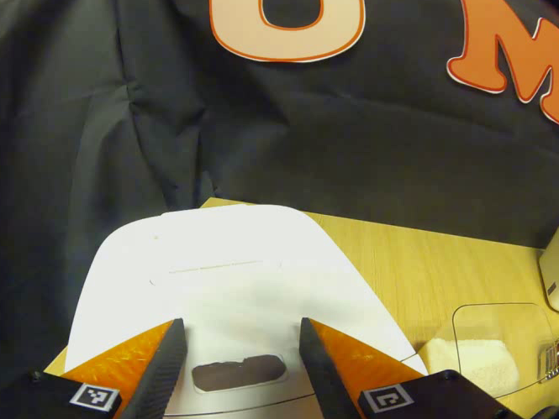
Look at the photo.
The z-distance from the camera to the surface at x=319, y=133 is 16.9 inches.
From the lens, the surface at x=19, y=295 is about 12.8 inches away.
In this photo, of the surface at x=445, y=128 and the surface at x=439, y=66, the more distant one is the surface at x=445, y=128.
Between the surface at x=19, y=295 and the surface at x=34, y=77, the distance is 19.6 inches.
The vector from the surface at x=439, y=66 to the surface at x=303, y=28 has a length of 8.1 inches.
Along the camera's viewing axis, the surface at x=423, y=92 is 12.8 inches out.
